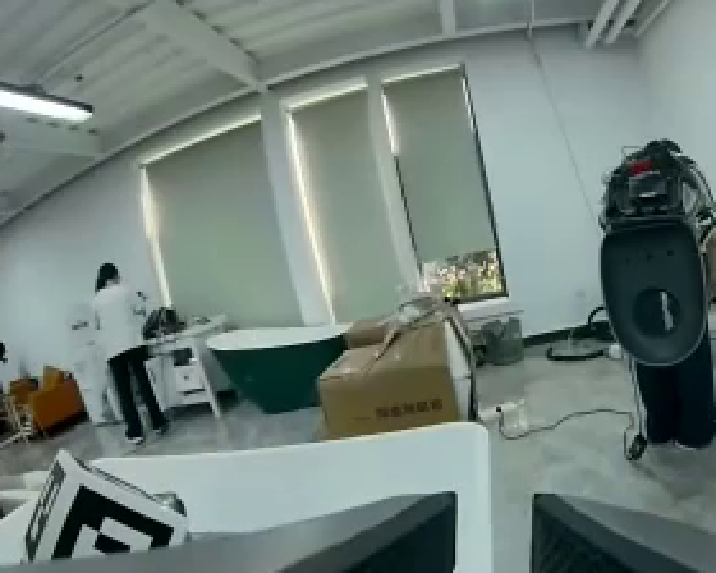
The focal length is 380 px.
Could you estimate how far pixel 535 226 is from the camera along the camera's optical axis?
2879 mm

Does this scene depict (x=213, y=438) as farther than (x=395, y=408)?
Yes

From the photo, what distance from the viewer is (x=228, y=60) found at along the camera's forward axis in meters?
2.843

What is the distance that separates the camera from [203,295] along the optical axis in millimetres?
3973

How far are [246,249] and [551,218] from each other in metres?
2.721

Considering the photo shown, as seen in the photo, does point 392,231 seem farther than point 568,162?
Yes

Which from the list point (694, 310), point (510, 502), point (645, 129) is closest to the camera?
point (694, 310)

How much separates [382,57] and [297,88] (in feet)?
2.582

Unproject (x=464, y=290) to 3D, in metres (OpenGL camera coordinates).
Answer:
(0.907, -0.030, -3.290)

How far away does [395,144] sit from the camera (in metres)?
3.307

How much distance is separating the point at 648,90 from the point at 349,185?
105.90 inches

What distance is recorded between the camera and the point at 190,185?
12.729ft

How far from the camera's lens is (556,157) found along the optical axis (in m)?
2.747

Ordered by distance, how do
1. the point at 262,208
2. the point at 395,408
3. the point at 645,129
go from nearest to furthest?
the point at 395,408 → the point at 645,129 → the point at 262,208

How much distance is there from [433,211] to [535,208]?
2.876ft

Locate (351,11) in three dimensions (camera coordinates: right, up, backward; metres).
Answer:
(-0.165, 2.006, -2.613)

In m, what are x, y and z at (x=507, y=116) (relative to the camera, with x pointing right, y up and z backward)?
(1.147, 1.421, -2.865)

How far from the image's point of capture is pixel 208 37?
2.570 m

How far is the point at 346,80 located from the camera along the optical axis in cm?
326.5

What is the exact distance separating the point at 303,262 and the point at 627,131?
298.5 cm

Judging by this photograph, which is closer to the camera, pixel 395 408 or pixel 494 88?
pixel 395 408

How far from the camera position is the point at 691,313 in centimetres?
83.3

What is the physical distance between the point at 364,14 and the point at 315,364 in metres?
2.605
